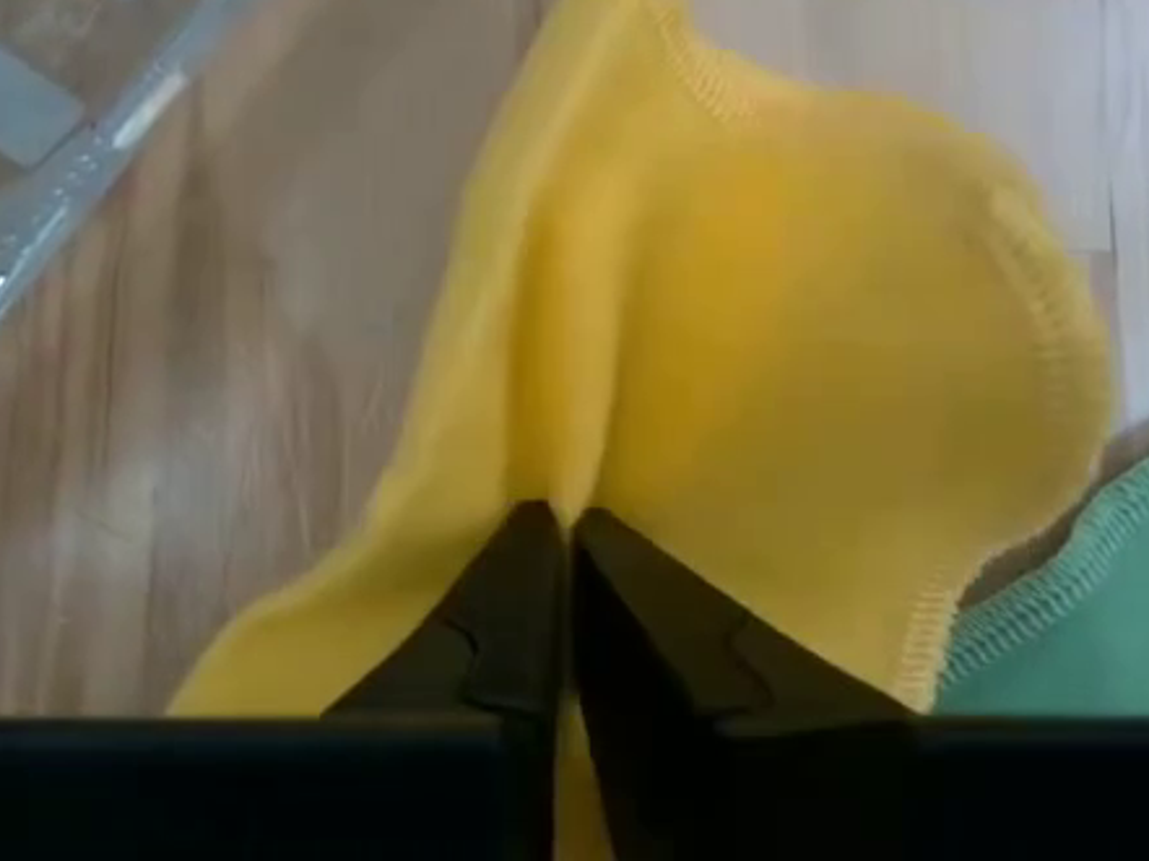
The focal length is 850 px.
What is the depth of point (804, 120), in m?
0.11
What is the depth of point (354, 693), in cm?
6.1
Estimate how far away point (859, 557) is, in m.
0.11
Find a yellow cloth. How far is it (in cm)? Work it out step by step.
Position in the image: (765, 349)
Opposite edges: (430, 330), (949, 610)
Span in pixels = sqrt((949 - 430)^2 + (610 - 330)^2) = 590 px
Physical span ≈ 7.8 cm
Distance = focal length * physical span / span in pixels = 850 * 7.8 / 590 = 11.2 cm
